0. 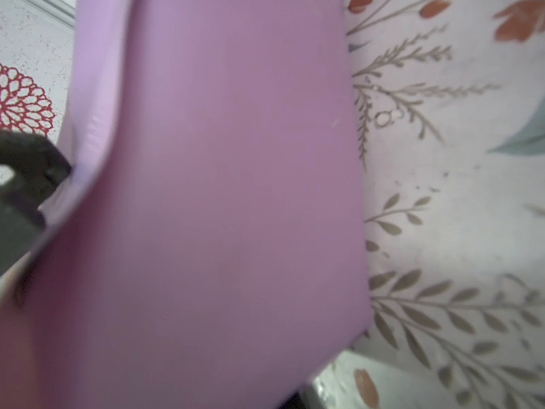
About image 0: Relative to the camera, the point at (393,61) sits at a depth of 3.3in.
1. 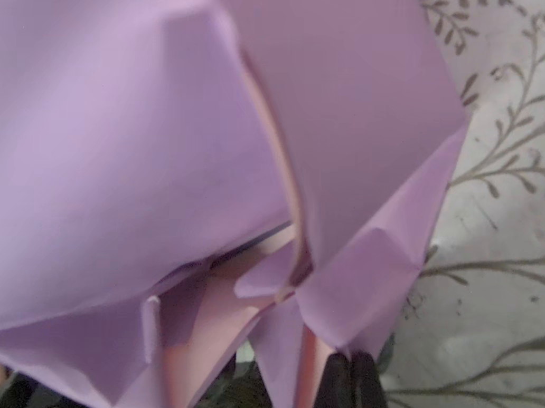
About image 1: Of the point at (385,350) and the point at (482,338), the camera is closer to the point at (482,338).
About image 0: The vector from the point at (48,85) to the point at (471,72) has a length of 29.7in.
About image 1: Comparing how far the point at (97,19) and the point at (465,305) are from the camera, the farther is the point at (465,305).
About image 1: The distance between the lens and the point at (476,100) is 3.2in.
